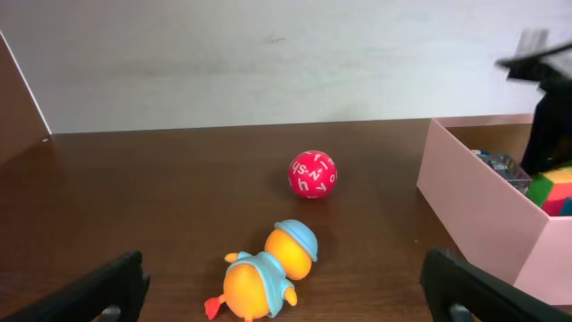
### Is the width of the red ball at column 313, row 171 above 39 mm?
Yes.

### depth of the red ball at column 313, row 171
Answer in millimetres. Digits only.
370

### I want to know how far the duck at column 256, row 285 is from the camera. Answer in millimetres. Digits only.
238

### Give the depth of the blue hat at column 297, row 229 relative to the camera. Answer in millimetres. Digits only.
287

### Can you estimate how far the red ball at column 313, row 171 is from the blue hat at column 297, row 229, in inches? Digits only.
4.0

